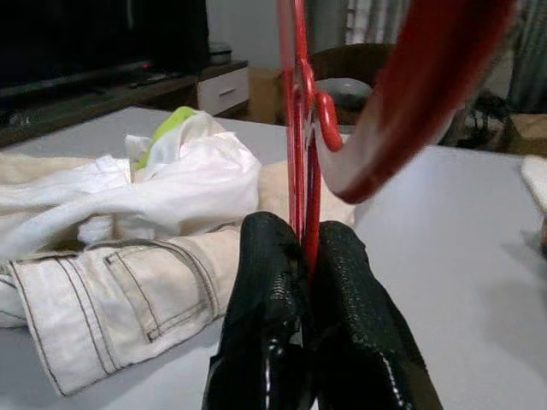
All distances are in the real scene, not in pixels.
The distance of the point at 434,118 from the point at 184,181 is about two hundred seventy-two millimetres.
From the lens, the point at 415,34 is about sixty millimetres away.
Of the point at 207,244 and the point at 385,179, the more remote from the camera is the point at 207,244.
